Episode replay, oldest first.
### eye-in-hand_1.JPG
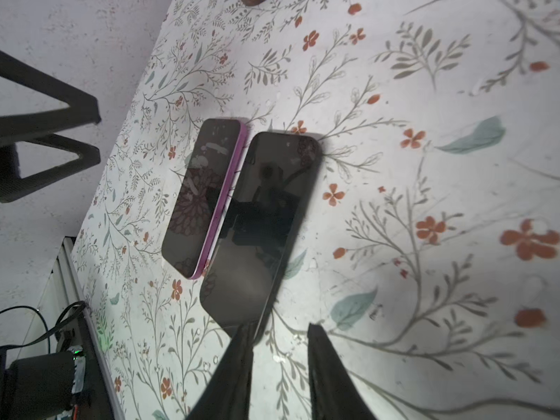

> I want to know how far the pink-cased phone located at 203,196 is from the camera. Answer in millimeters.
roughly 227 mm
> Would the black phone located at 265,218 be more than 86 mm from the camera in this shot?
yes
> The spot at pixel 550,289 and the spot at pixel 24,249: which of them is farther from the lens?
the spot at pixel 24,249
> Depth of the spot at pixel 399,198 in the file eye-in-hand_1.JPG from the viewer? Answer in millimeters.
roughly 132 mm
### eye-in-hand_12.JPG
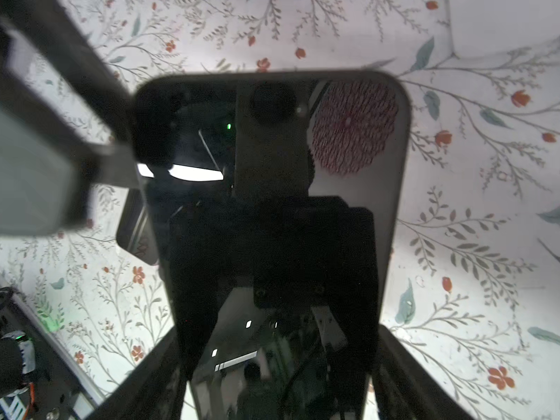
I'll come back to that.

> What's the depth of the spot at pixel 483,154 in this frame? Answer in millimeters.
roughly 170 mm
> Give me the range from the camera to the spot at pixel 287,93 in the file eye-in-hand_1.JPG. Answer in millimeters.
roughly 204 mm
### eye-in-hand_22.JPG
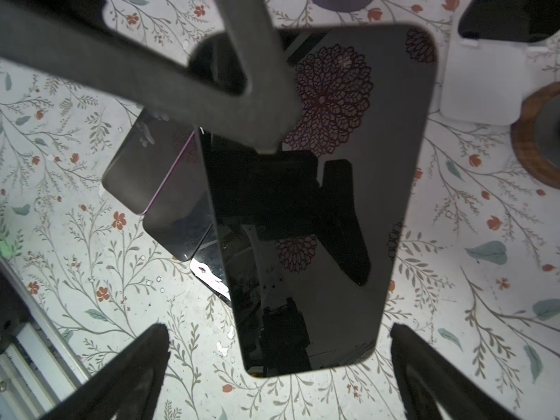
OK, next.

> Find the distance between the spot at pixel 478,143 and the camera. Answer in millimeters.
roughly 219 mm
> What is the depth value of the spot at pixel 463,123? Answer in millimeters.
roughly 223 mm
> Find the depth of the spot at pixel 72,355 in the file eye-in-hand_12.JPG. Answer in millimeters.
roughly 290 mm
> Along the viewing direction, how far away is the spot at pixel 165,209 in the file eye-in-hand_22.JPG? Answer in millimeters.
roughly 253 mm
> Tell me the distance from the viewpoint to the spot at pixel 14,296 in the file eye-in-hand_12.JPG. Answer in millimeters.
roughly 332 mm
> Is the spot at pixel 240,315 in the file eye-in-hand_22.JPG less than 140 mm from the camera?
yes
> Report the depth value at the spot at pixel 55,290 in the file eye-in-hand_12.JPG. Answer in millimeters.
roughly 307 mm
